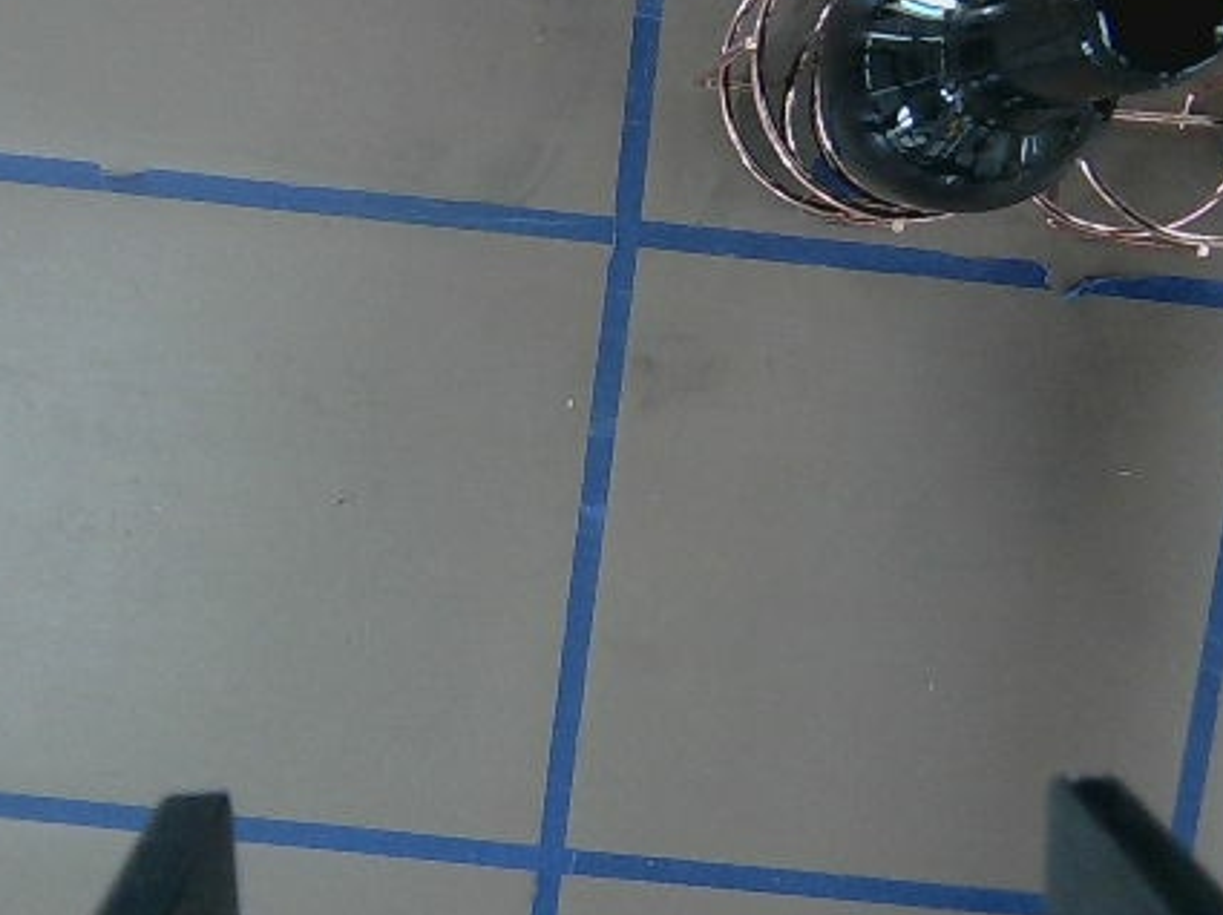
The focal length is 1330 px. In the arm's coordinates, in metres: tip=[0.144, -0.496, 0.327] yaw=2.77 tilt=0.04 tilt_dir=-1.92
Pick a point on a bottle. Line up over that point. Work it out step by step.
Bottle: pixel (982, 47)
Going straight down, the gripper lands at: (570, 437)
Offset right in the picture: about 0.083 m
Offset up in the picture: about 0.110 m
Picture right, in the arm's axes = (cos(yaw), sin(yaw)) = (cos(2.77), sin(2.77)) = (-0.932, 0.363)
Picture up, in the arm's axes = (-sin(yaw), cos(yaw)) = (-0.363, -0.932)
Move = offset right * picture right + offset up * picture up = 0.083 * (-0.932, 0.363) + 0.110 * (-0.363, -0.932) = (-0.117, -0.072) m
New position = tip + move = (0.144, -0.496) + (-0.117, -0.072) = (0.027, -0.568) m
Length of the move = sqrt((-0.117)^2 + (-0.072)^2) = 0.137 m
Already lined up (within 0.02 m)? 0.137 >= 0.02, so no
